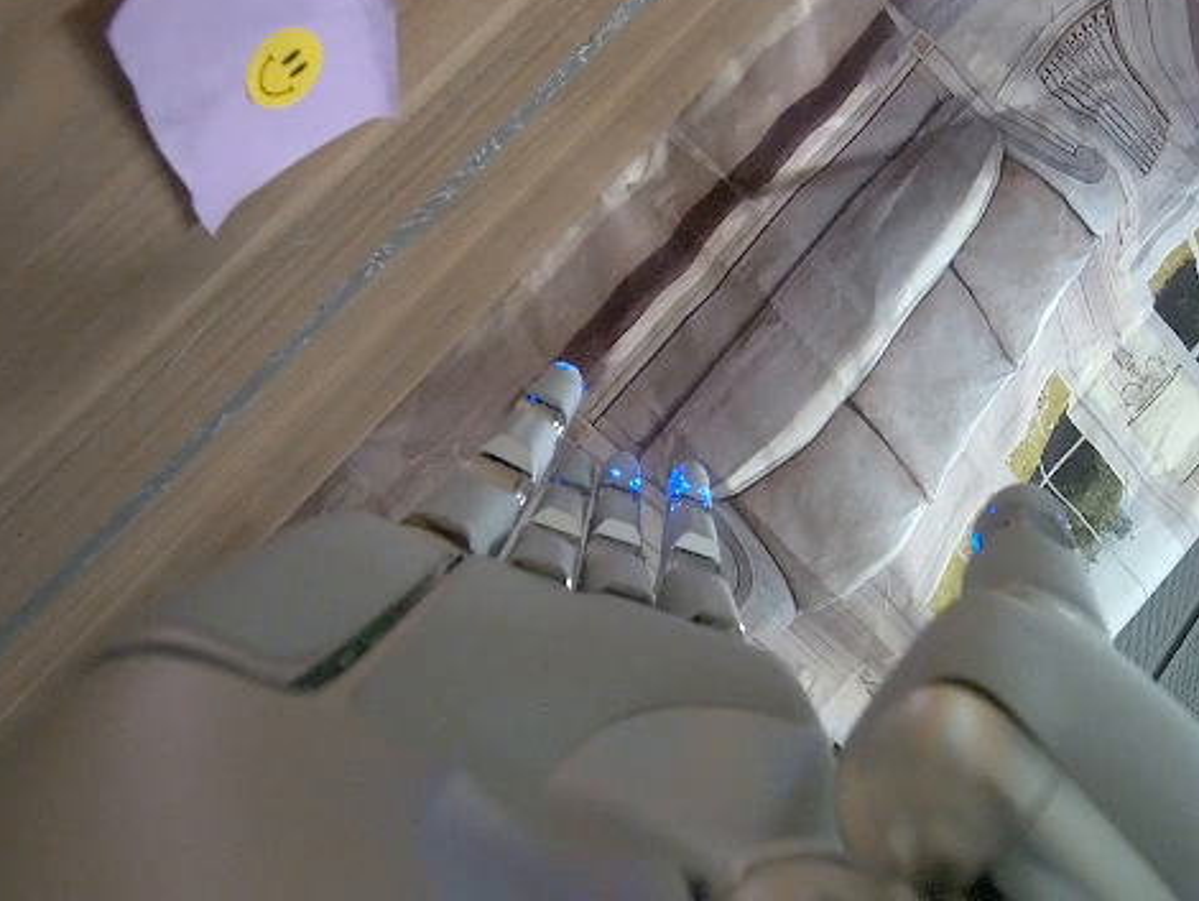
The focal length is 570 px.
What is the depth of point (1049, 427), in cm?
69.9
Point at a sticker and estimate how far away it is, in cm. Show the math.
Position in the image: (266, 88)
Opposite edges: (248, 68), (320, 68)
Size in pixels = 320 - 248 = 72 px
Real size ~ 1.9 cm
Distance = focal length * real size / size in pixels = 570 * 1.9 / 72 = 15.0 cm
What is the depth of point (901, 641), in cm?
62.3
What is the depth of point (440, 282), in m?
0.391
